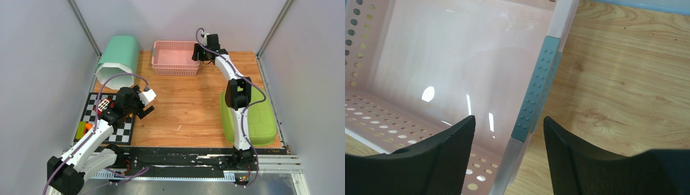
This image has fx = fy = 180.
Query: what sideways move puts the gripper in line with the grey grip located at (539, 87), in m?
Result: right: 0.023 metres
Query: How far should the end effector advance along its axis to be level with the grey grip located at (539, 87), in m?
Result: 0.006 metres
